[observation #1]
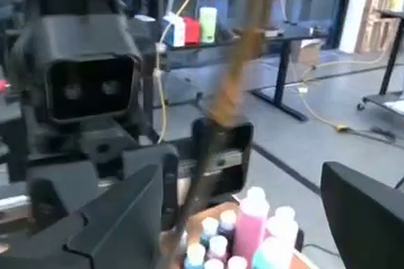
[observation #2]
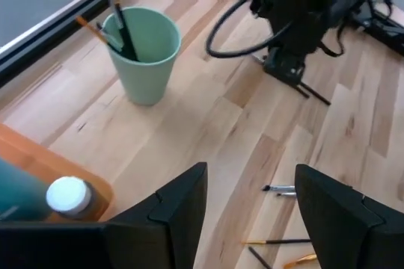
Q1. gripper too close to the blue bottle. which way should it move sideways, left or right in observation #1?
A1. left

